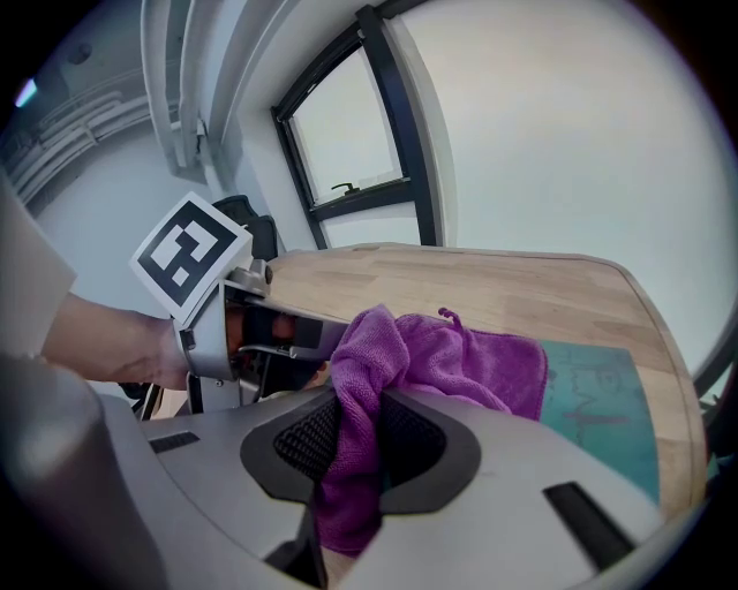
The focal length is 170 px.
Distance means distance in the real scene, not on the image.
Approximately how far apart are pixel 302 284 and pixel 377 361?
1.340ft

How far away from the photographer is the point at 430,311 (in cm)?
22.8

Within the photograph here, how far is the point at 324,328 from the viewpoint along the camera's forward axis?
0.353 feet

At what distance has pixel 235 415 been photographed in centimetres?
5.2

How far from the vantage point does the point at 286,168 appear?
3.144 ft

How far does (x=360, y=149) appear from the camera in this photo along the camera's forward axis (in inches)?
28.07

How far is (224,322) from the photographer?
73 mm

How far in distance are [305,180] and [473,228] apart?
43.06 inches

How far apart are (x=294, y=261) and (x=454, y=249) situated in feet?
2.116

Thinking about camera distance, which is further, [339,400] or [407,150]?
[407,150]

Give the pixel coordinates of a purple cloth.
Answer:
[449, 357]

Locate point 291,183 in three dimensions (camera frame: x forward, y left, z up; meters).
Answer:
(1.016, 0.528, 0.831)

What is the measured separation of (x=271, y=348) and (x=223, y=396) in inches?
2.11

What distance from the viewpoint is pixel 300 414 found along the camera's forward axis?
0.062 meters

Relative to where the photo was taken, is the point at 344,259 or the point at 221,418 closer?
the point at 221,418

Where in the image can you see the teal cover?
(595, 398)

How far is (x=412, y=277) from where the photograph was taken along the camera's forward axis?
1.042ft

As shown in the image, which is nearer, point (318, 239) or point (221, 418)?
point (221, 418)

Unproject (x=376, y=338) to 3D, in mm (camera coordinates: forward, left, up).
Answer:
(100, -5, -20)
